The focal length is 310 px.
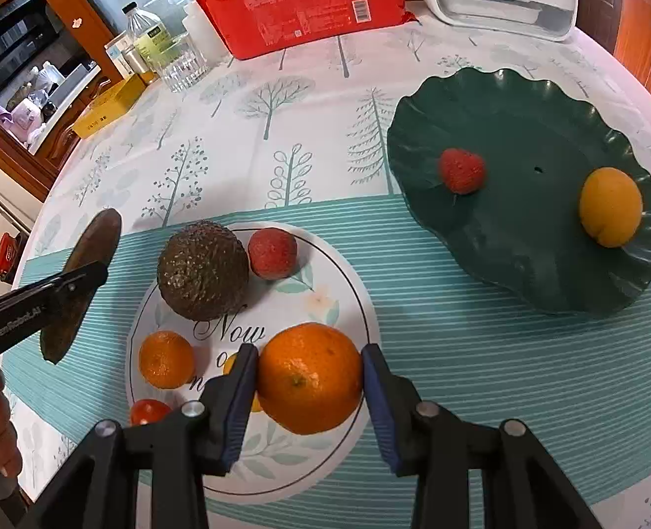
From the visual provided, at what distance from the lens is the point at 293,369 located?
0.336 feet

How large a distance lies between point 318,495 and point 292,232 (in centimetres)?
17.6

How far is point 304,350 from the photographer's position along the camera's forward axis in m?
0.106

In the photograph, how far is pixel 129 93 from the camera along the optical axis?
1.474 ft

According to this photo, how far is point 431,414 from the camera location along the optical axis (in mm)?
74

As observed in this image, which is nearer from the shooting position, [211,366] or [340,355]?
[340,355]

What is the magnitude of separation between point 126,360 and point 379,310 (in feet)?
0.680

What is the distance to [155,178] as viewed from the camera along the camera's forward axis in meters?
0.300

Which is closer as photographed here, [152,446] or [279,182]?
[152,446]

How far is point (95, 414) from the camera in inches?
7.43

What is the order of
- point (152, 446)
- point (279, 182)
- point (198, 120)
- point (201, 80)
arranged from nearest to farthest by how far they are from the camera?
point (152, 446)
point (279, 182)
point (198, 120)
point (201, 80)

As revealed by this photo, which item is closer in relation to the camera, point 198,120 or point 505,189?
point 505,189

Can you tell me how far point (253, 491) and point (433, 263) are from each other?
0.600ft

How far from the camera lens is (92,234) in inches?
7.07

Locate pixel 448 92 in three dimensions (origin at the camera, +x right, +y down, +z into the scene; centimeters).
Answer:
(11.0, -15.2, 22.0)

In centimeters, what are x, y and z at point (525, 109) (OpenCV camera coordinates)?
(18.6, -14.3, 20.6)

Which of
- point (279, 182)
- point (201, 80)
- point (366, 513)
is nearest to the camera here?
point (366, 513)

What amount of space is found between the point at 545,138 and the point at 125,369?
0.405 m

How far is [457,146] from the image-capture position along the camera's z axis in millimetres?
206

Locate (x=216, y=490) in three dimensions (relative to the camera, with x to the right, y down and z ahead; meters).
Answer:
(-0.069, 0.147, 0.146)

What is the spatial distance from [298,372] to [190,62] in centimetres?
51.3

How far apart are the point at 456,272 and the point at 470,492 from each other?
0.437 feet

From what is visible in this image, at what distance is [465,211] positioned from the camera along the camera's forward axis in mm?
180
